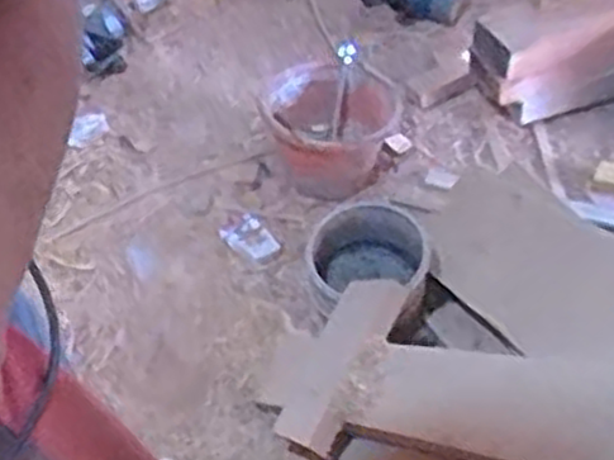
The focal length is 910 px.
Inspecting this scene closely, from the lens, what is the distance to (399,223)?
1419mm

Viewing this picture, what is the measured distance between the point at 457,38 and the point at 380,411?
978mm

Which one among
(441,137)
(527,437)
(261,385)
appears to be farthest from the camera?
(441,137)

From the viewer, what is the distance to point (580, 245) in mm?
1368

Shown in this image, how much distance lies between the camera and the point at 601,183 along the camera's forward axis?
5.277 ft

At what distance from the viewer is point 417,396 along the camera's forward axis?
1080 millimetres

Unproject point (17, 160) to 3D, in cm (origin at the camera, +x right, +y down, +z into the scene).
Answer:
(-11.3, -2.7, 35.4)

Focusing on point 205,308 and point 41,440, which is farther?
point 205,308

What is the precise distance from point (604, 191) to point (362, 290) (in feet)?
1.68

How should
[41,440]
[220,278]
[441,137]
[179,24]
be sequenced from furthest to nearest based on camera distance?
[179,24], [441,137], [220,278], [41,440]

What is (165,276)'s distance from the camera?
1.56 metres

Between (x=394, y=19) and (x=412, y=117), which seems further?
(x=394, y=19)

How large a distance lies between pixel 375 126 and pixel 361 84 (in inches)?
3.26

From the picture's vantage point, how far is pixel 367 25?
1.98 m

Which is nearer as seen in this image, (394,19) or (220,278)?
(220,278)

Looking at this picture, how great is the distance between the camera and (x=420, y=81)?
1859 mm

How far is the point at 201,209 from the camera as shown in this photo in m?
1.66

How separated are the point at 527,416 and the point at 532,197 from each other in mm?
547

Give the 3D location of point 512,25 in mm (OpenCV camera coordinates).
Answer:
(397, -393, 1852)

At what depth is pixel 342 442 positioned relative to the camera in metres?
1.19

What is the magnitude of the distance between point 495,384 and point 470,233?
53.6 centimetres

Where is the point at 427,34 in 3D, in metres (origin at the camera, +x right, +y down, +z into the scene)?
(0.241, -0.390, 1.911)

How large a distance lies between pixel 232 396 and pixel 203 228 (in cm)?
35.3
